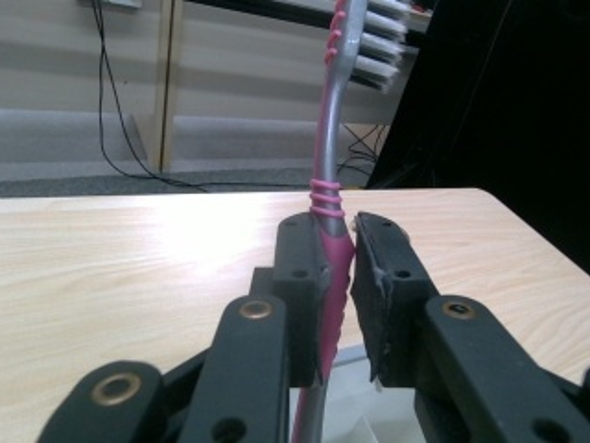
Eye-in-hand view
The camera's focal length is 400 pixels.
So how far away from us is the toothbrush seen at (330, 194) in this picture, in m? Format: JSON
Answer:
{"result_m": 0.095}
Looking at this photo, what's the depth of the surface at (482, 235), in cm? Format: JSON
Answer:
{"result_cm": 50.8}
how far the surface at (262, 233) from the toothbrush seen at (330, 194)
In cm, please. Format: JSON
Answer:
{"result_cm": 30.8}
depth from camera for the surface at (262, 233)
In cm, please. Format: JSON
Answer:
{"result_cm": 40.0}
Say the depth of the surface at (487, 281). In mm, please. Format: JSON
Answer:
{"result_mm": 433}
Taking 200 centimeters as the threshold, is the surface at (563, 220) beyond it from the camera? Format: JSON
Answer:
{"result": false}
